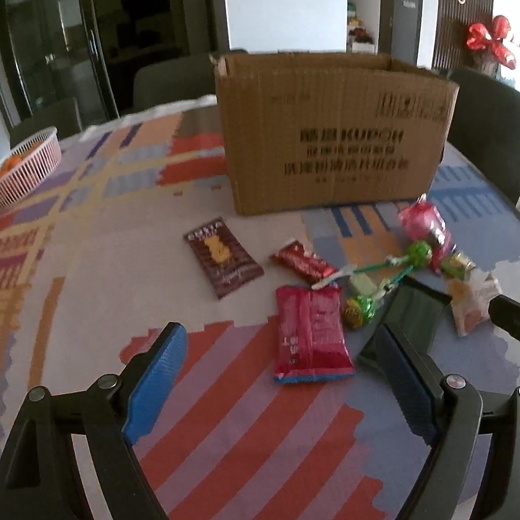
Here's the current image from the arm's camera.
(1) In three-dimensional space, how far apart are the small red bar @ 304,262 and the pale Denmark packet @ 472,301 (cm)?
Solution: Measured point to point, the small red bar @ 304,262 and the pale Denmark packet @ 472,301 are 15.1 cm apart.
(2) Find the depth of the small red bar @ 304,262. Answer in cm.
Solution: The distance between the lens and the small red bar @ 304,262 is 23.3 cm.
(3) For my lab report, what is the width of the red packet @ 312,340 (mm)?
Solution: The true width of the red packet @ 312,340 is 48 mm.
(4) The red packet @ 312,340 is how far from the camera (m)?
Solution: In this image, the depth of the red packet @ 312,340 is roughly 0.189 m.
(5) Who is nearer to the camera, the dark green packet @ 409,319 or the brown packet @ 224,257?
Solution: The dark green packet @ 409,319 and the brown packet @ 224,257 differ in depth, and the closer of them is the dark green packet.
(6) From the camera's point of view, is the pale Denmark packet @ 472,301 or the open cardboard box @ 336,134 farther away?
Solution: Comparing the pale Denmark packet @ 472,301 and the open cardboard box @ 336,134, the more distant object is the open cardboard box.
